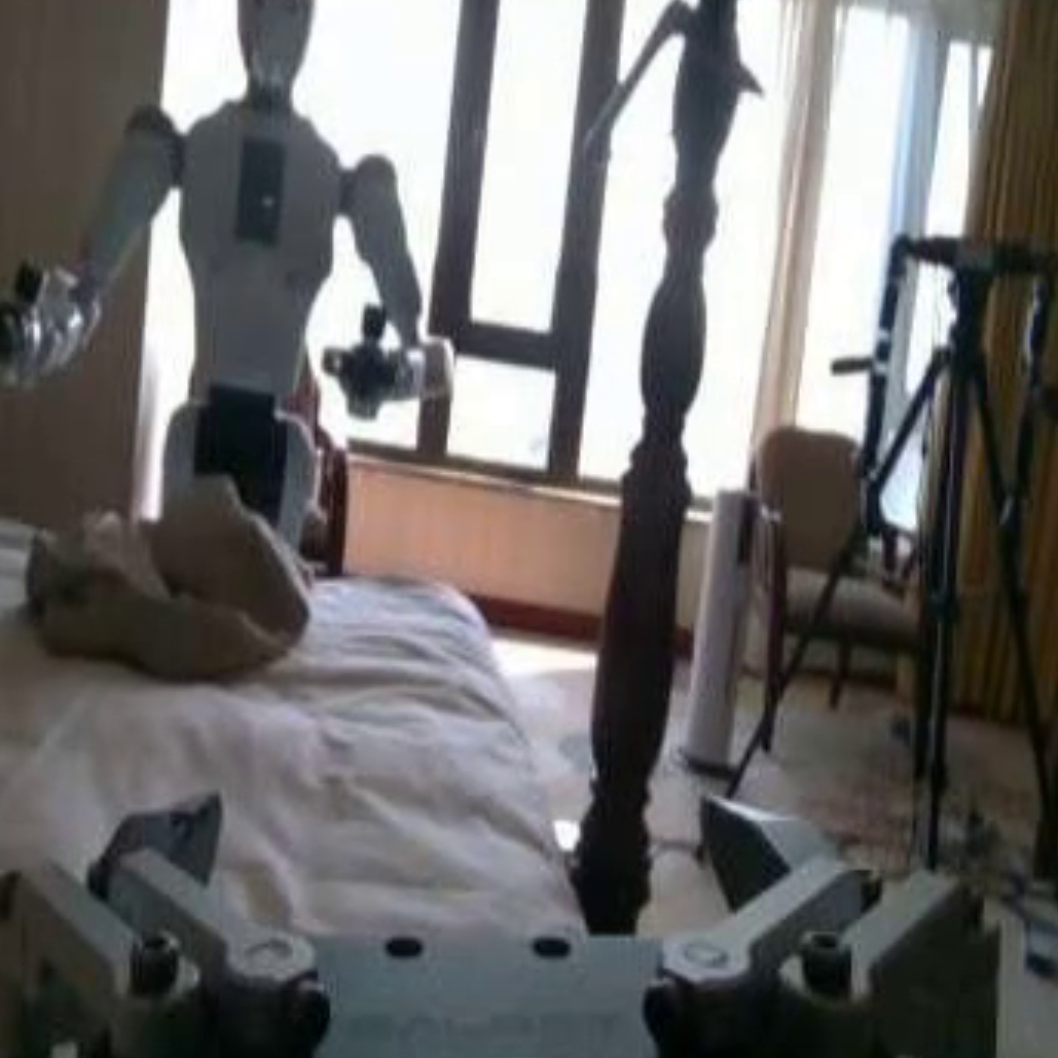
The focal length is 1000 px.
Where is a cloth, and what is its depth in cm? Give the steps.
Location: (177, 606)
Edges: (41, 634), (291, 553)
Span in the image = √((291 − 41)² + (634 − 553)²) = 263 px
Real span ≈ 30.2 cm
Depth = focal length × real span ÷ span in the image = 1000 × 30.2 ÷ 263 = 114.8 cm
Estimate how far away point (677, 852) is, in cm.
255.1
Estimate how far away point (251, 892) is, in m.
0.680
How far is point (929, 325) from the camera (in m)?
4.385
